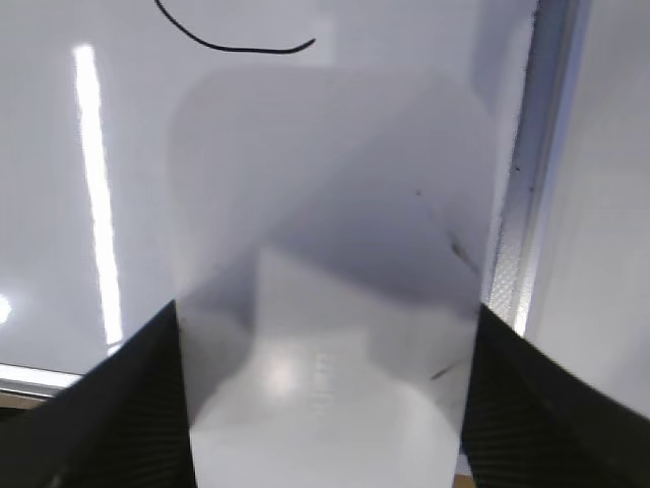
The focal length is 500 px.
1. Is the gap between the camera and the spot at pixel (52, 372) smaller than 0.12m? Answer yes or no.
no
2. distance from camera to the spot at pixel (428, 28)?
~0.191m
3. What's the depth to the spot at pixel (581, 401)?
~0.076m
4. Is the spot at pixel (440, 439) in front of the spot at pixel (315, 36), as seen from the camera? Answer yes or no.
yes
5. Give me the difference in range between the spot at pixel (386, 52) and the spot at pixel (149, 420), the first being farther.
~0.109m
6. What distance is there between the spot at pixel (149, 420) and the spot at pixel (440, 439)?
~0.060m
